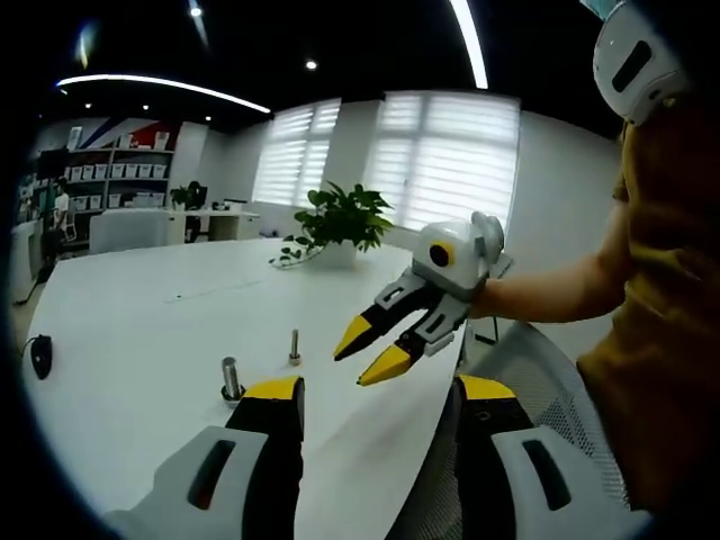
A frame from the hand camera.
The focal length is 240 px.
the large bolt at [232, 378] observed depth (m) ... 0.22
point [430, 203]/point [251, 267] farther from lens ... point [430, 203]
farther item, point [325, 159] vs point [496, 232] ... point [325, 159]
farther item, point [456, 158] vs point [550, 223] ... point [456, 158]
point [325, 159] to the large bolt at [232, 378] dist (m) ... 3.28
